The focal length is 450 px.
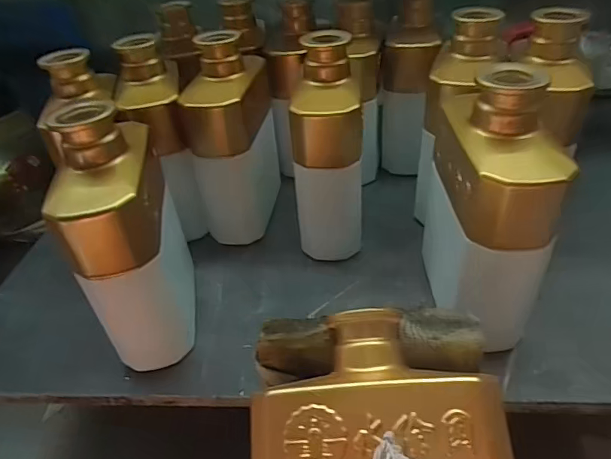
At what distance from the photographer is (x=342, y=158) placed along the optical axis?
1.067 feet

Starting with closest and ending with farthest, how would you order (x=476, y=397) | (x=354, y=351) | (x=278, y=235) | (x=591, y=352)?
(x=476, y=397)
(x=354, y=351)
(x=591, y=352)
(x=278, y=235)

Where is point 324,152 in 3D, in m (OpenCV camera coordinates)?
(0.013, -0.055, 0.326)

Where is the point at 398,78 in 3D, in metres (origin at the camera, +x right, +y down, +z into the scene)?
(0.085, -0.138, 0.416)

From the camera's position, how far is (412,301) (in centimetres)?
34.5

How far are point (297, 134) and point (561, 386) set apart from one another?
9.32 inches

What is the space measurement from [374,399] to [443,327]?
0.056 m

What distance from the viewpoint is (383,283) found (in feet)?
1.201

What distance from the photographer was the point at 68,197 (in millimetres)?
245

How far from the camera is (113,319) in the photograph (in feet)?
0.903

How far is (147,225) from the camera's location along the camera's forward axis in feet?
0.875

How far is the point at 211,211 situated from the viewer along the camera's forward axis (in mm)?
398

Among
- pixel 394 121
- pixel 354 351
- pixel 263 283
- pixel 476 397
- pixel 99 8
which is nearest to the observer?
pixel 476 397

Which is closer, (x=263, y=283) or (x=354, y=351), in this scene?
(x=354, y=351)

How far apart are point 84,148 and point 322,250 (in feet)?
0.640

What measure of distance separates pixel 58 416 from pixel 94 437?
0.185 feet

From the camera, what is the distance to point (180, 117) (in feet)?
1.166

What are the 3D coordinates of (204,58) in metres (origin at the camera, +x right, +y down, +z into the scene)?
(-0.078, -0.132, 0.353)

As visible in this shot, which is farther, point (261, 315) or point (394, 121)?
point (394, 121)

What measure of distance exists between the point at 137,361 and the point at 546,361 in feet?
0.881

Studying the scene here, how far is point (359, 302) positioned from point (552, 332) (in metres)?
0.134

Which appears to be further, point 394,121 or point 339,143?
point 394,121

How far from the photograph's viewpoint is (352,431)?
0.623 feet
